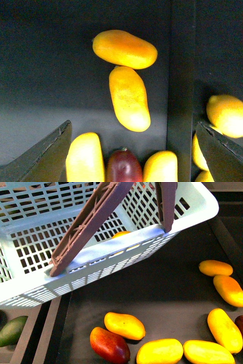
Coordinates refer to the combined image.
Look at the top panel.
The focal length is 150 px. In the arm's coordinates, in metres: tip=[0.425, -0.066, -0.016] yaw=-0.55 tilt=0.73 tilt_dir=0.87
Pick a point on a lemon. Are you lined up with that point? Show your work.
Lemon: at (226, 115)
Where the gripper would land if lowered straight down: (110, 123)
Offset right in the picture: about 0.193 m
Offset up in the picture: about 0.016 m
Picture right, in the arm's axes = (cos(yaw), sin(yaw)) = (cos(-0.55), sin(-0.55)) = (0.853, -0.523)
Picture up, in the arm's axes = (-sin(yaw), cos(yaw)) = (0.523, 0.853)
Move = offset right * picture right + offset up * picture up = 0.193 * (0.853, -0.523) + 0.016 * (0.523, 0.853) = (0.173, -0.087) m
Target = tip + move = (0.425, -0.066) + (0.173, -0.087) = (0.598, -0.153) m
Distance to move = sqrt(0.173^2 + (-0.087)^2) = 0.194 m
Lined up (within 0.02 m)? 0.194 >= 0.02, so no
